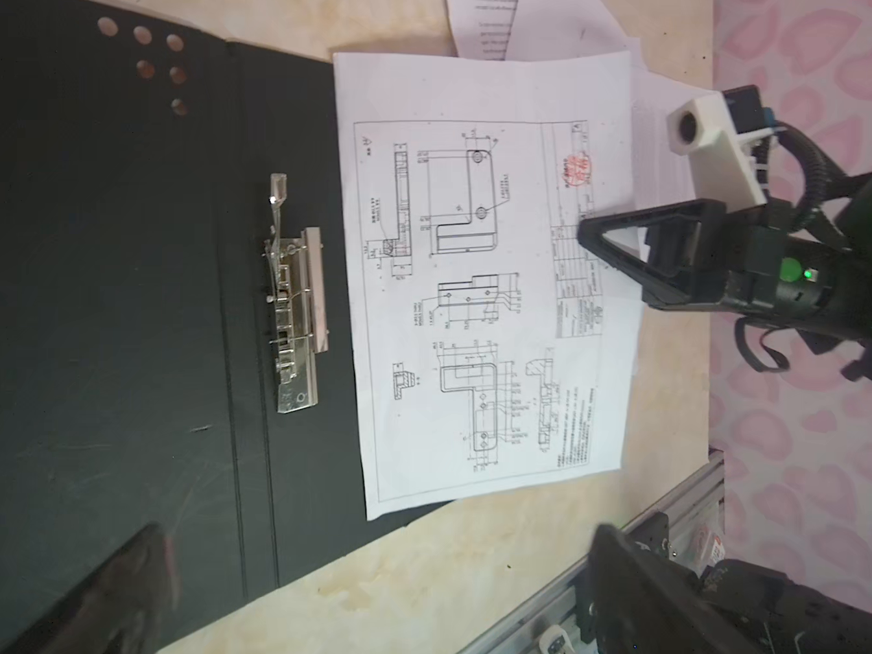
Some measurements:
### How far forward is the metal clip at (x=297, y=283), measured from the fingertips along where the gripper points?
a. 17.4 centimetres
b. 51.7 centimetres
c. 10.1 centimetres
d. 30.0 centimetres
a. 17.4 centimetres

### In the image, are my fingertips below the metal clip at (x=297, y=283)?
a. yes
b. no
a. yes

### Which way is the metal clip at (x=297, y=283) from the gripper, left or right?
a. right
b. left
b. left

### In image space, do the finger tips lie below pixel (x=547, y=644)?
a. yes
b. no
b. no

